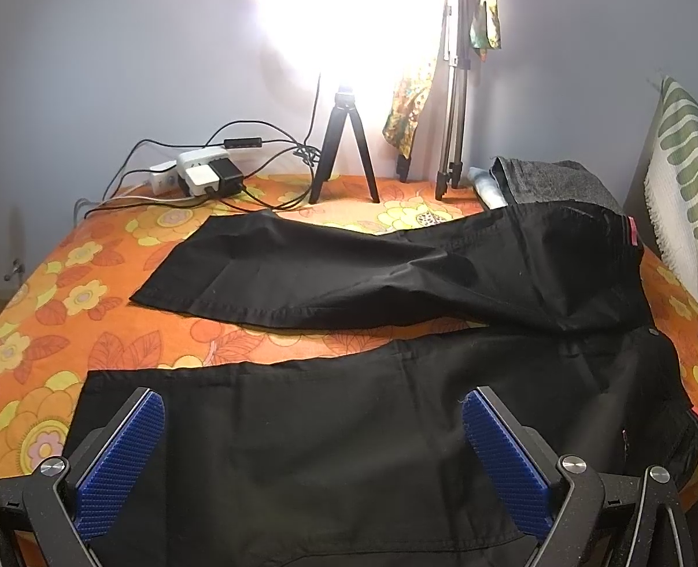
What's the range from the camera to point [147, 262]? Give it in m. 0.40 meters
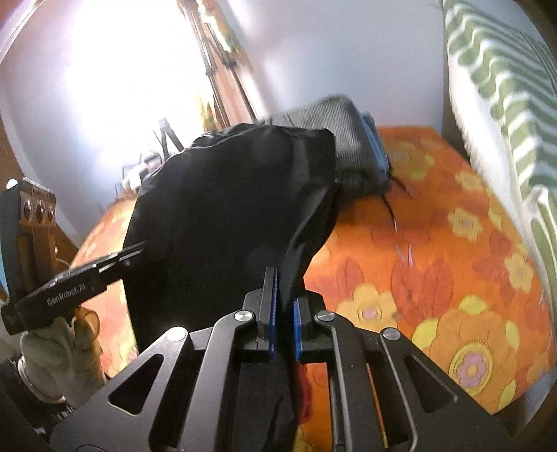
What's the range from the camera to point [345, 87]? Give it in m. 0.46 meters
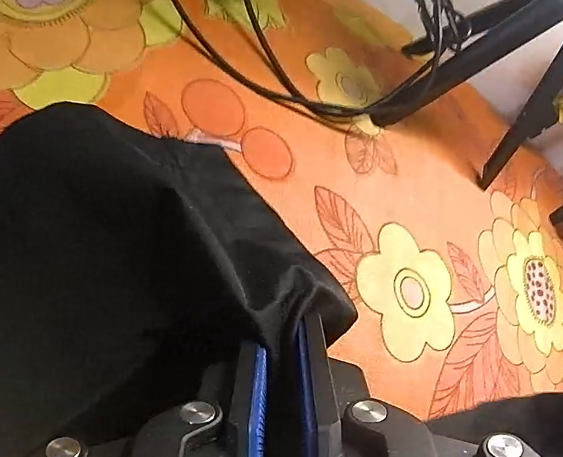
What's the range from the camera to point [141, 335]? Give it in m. 0.14 meters
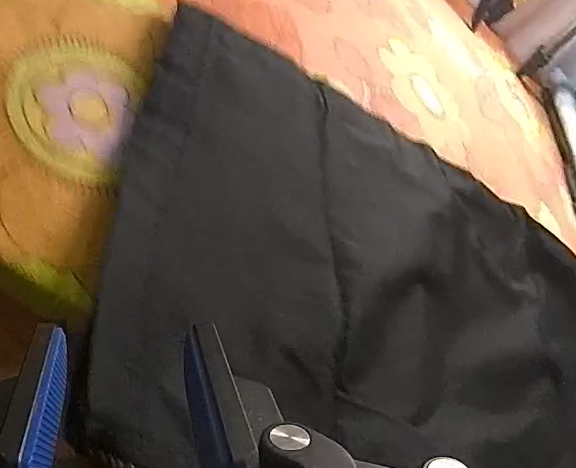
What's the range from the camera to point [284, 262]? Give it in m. 0.20 meters
